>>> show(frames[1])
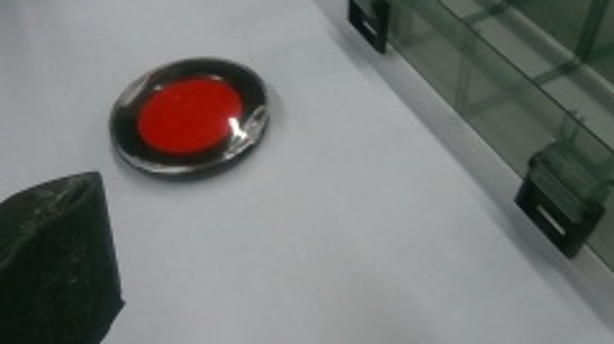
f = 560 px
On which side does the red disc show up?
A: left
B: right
A
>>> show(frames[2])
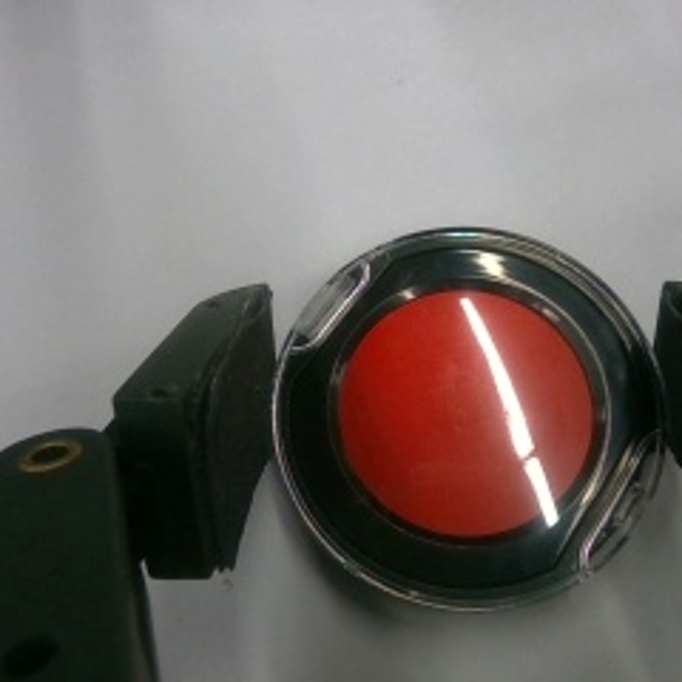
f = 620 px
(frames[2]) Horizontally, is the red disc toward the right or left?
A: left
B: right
B
